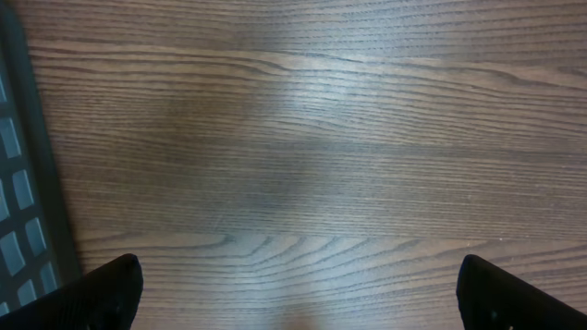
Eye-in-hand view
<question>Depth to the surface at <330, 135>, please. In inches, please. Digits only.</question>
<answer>10.2</answer>
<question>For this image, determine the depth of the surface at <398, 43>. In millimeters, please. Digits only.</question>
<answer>244</answer>
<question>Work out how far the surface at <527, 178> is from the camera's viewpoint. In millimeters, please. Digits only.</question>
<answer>276</answer>
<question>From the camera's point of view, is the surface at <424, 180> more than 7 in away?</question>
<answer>Yes</answer>
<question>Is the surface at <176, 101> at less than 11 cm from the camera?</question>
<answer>No</answer>
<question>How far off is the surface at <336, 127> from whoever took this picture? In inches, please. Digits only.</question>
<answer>10.2</answer>
